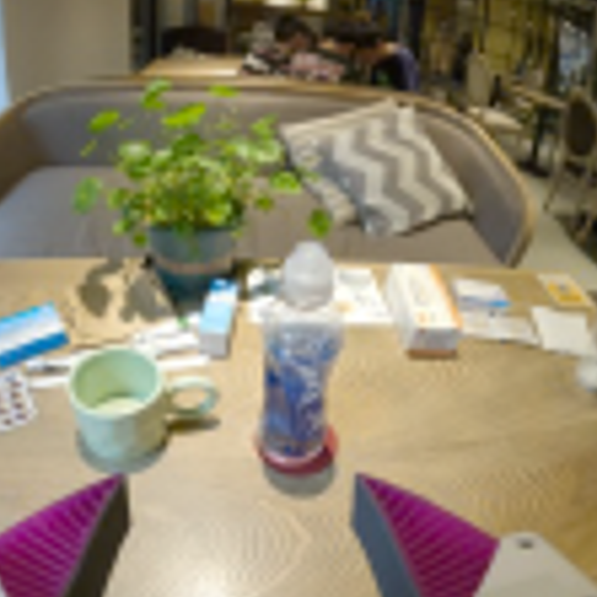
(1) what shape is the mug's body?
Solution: roughly cylindrical
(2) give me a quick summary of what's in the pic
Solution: A gripper with two magenta-ribbed fingers faces a wooden table holding a bottle, a mug, a potted plant and some small boxes, with a cushioned sofa behind it.
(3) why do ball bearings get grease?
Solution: Grease cuts friction and wear between the rolling parts.
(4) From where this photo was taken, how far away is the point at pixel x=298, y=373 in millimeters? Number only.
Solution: 395
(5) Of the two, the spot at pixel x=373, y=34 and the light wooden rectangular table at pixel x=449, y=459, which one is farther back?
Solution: spot at pixel x=373, y=34
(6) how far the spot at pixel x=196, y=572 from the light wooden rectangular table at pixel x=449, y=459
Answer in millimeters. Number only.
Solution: 305
